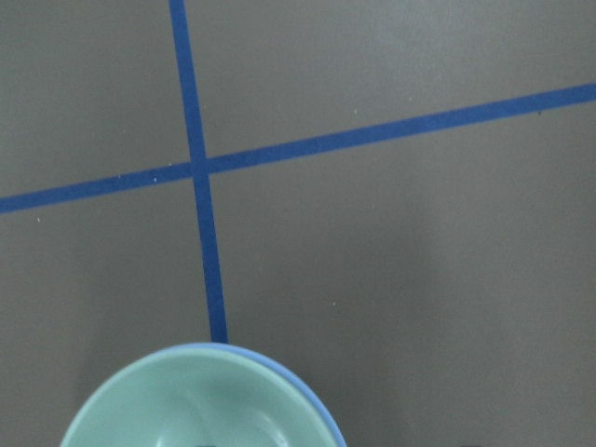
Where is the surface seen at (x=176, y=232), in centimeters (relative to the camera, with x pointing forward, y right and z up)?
(26.0, -7.4, -0.6)

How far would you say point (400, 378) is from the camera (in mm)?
235

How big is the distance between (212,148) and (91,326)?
0.428ft

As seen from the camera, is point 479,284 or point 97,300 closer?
point 479,284

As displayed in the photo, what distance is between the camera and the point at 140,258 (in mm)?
261

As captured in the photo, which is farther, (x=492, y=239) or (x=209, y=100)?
(x=209, y=100)

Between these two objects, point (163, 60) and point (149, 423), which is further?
point (163, 60)

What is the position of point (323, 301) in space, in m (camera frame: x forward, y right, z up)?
(0.245, 0.014, -0.045)

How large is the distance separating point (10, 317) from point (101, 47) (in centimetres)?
18.1

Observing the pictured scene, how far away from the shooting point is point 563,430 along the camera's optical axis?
22.2 centimetres

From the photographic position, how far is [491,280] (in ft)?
0.771

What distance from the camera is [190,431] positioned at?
0.231 metres

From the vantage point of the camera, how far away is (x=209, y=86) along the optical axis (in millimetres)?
269

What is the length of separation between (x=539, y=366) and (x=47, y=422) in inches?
11.13

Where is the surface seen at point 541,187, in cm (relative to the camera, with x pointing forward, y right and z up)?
(23.8, 13.5, 1.9)

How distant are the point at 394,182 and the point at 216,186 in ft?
0.347

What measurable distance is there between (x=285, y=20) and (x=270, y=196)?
0.367 feet

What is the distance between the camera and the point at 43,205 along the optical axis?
273 millimetres

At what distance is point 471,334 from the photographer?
23.3 cm

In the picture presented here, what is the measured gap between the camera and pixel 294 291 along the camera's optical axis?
24.8cm

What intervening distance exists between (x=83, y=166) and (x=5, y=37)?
112 millimetres
